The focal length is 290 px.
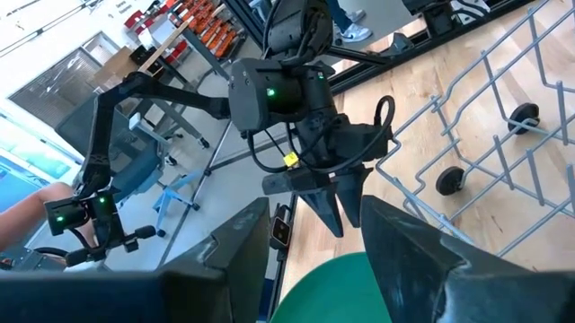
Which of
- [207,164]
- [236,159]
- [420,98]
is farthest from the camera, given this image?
[207,164]

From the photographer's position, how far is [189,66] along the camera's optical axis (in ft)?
14.75

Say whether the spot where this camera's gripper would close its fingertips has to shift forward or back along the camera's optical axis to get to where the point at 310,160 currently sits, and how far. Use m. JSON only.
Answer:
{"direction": "forward", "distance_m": 0.233}

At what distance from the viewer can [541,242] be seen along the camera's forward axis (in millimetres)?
317

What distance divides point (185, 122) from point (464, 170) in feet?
10.71

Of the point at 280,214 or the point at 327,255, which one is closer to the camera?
the point at 327,255

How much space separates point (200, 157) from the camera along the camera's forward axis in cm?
328.8

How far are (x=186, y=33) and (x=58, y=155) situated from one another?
96.99 inches

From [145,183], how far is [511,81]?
8.352 feet

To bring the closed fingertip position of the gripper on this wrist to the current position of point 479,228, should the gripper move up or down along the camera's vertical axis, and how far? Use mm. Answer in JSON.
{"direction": "down", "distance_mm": 68}

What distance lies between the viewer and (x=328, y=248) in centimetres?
48.9

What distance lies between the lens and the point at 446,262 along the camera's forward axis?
0.06m

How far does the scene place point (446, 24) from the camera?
0.64 metres

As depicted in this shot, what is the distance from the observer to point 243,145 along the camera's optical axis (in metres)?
2.81

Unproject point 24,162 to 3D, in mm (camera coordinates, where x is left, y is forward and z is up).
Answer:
(3443, 3785, -43)

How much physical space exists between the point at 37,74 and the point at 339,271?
506.2 cm

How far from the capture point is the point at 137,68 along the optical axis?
3.06 metres

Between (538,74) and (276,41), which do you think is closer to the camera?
(276,41)

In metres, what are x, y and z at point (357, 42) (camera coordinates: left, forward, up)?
(-0.646, 2.676, 1.080)

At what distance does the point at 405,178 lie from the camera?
484 millimetres

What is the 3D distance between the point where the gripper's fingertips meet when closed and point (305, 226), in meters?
0.46

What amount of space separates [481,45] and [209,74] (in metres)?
4.30

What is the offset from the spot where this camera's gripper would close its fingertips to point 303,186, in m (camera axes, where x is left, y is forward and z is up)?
(-0.007, 0.200, -0.010)

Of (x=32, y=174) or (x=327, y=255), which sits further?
(x=32, y=174)

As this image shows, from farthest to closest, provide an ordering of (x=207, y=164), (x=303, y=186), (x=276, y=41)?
1. (x=207, y=164)
2. (x=276, y=41)
3. (x=303, y=186)

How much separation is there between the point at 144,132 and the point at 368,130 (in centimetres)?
264.4

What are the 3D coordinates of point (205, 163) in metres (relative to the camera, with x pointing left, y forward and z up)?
(0.862, 3.076, -0.043)
